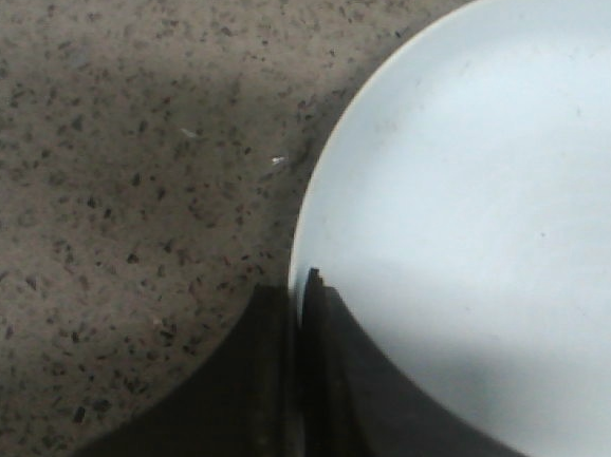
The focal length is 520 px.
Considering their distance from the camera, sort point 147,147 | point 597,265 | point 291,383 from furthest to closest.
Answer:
point 597,265 > point 147,147 > point 291,383

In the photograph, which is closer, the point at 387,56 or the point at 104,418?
the point at 104,418

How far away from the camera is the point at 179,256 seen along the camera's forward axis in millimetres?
134

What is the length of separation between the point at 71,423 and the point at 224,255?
5.3 cm

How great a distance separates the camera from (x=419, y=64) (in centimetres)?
15.2

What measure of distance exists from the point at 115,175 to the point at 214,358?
68 millimetres

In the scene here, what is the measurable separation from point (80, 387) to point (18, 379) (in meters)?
0.014

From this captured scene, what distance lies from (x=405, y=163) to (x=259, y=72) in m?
0.050

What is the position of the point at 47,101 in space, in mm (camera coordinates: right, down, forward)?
(-67, -33, 134)

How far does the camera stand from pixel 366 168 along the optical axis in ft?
0.490

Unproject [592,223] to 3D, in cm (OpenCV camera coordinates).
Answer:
(8.7, -0.2, 16.1)

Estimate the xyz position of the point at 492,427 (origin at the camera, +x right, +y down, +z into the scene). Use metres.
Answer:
(0.051, 0.054, 0.145)

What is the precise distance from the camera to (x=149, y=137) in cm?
13.7

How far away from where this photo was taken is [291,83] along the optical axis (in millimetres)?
146

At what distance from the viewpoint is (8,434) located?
0.122 m

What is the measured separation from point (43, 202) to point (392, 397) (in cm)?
10.0

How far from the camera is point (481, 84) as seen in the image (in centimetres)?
15.8

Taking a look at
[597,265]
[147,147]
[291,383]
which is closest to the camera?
[291,383]

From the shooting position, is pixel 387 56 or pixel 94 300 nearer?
pixel 94 300

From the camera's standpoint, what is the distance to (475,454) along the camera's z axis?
2.45 inches

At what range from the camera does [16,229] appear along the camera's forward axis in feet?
0.422

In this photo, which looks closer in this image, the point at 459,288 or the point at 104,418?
the point at 104,418

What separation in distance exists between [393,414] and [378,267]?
0.076 metres
